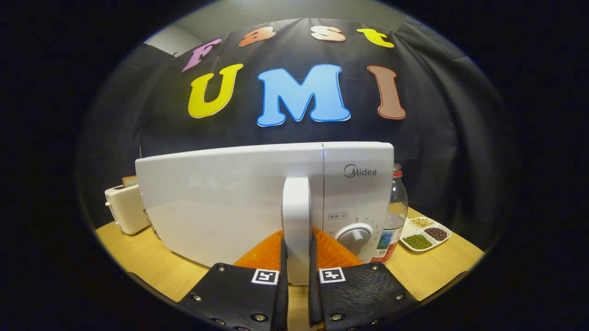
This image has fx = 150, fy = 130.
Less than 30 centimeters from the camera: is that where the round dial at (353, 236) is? yes
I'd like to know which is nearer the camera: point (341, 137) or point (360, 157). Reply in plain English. Point (360, 157) is the nearer one.
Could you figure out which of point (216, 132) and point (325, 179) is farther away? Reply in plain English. Point (216, 132).
